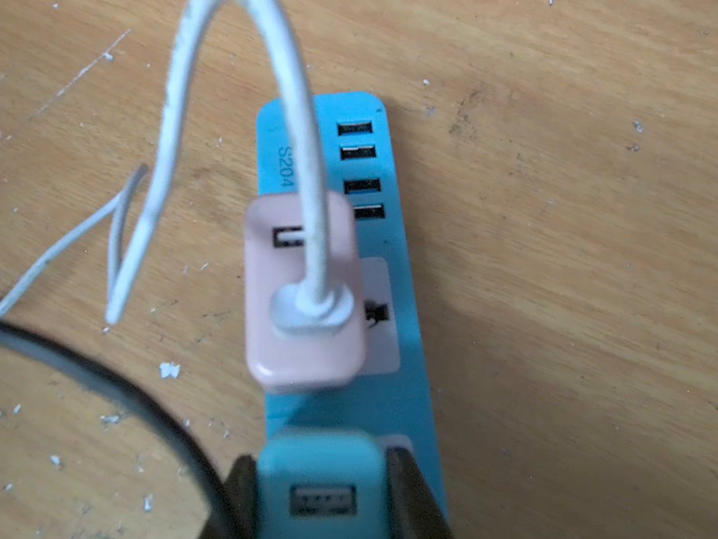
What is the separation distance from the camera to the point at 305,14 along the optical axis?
0.21 metres

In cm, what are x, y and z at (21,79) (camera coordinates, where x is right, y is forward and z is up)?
(-15.9, 18.8, 8.3)

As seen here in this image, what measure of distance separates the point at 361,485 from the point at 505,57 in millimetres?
195

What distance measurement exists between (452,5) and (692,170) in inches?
4.96

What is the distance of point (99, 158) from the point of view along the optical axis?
0.594ft

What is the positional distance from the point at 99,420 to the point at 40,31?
0.579ft

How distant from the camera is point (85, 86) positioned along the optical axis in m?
0.19

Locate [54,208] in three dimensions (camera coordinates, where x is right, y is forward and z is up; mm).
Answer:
(-127, 173, 24)

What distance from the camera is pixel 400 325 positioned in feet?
0.45

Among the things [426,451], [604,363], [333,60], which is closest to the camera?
[426,451]

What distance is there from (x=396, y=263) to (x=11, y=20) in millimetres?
224

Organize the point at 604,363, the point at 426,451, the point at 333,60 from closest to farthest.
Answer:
the point at 426,451 < the point at 604,363 < the point at 333,60

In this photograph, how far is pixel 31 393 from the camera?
0.15 metres

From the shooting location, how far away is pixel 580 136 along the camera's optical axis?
0.673ft

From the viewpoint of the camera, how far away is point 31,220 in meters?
0.17

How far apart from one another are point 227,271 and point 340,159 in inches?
2.38

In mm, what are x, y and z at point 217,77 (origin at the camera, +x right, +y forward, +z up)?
(-66, 197, 84)

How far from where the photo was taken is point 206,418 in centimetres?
15.9

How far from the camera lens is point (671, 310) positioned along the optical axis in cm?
18.7

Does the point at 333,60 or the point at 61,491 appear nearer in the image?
the point at 61,491

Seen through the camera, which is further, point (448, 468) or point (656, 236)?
point (656, 236)

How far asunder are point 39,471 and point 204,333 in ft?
0.22

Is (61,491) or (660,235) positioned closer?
(61,491)
